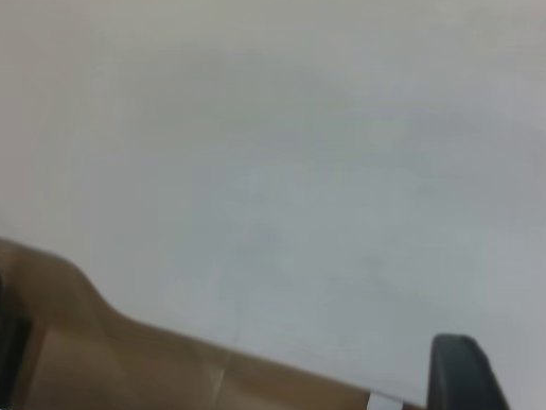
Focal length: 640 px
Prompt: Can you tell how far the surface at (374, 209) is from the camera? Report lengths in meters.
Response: I'd estimate 0.422 metres.

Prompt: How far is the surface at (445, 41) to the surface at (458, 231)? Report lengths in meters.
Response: I'd say 0.135 metres.

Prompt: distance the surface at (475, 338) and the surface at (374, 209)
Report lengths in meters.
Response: It's about 0.102 metres.

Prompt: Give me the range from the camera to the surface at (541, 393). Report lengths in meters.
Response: I'd estimate 0.388 metres.

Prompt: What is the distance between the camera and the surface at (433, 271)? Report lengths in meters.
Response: About 0.410 metres.

